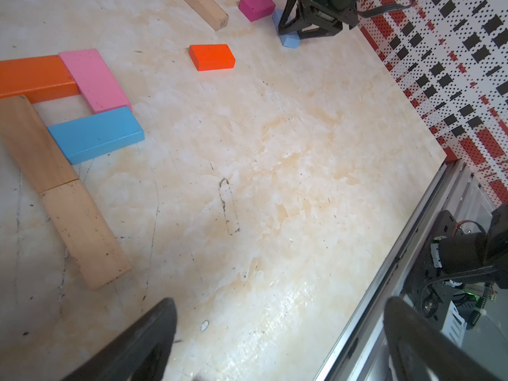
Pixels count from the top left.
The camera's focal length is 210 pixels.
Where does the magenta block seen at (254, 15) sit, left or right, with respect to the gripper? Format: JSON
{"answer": "left"}
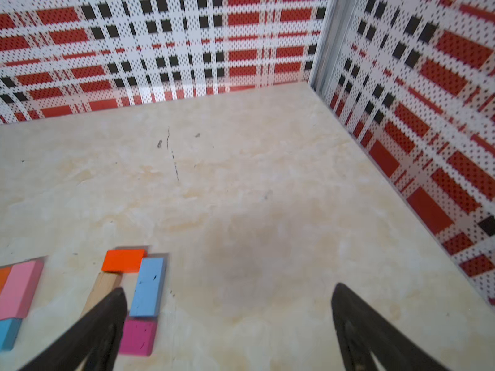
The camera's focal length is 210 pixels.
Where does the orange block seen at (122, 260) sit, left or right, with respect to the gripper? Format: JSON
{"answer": "left"}
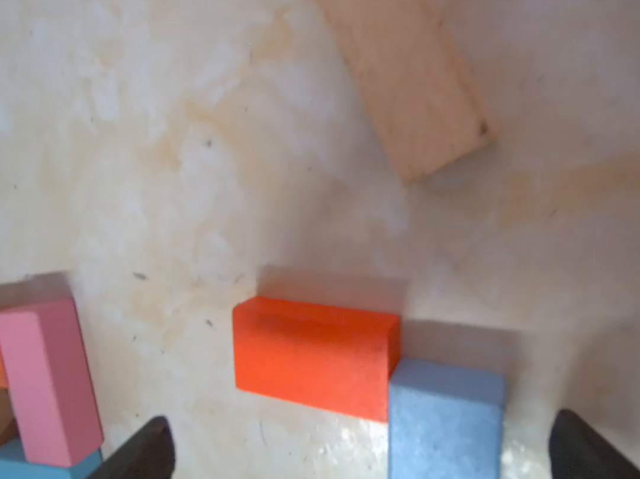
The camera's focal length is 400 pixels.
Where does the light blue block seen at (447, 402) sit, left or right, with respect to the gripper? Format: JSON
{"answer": "right"}
